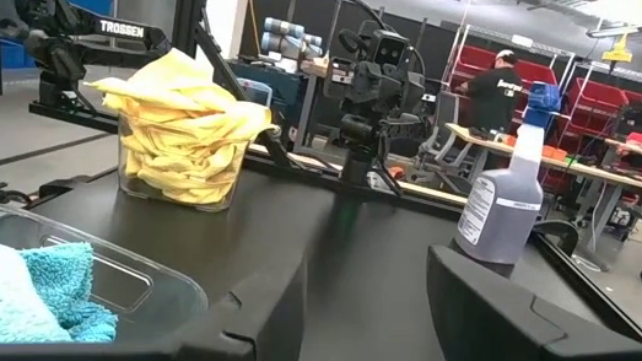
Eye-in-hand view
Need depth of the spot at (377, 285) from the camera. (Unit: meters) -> 0.460 meters
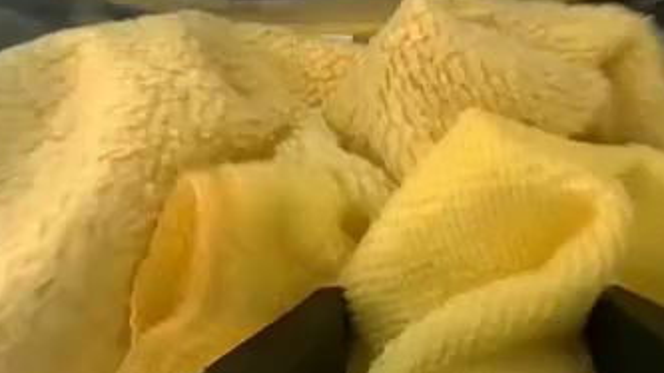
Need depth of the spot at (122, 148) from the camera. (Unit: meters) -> 0.116 meters
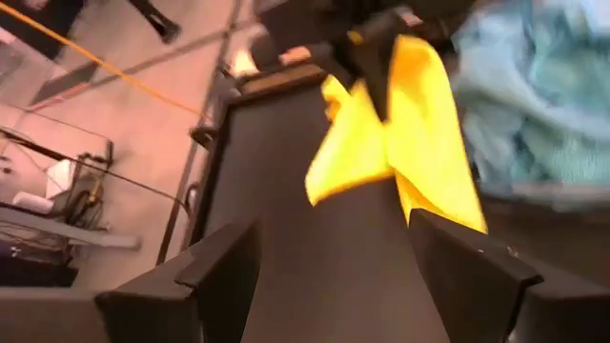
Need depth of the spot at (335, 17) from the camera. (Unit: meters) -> 0.189 meters
